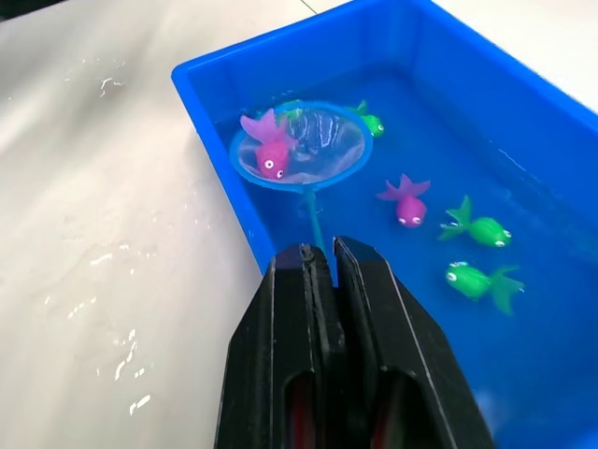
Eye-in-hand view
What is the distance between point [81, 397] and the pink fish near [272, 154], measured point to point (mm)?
178 mm.

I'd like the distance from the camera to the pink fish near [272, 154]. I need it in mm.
199 mm.

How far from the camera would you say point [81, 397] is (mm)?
210 mm.

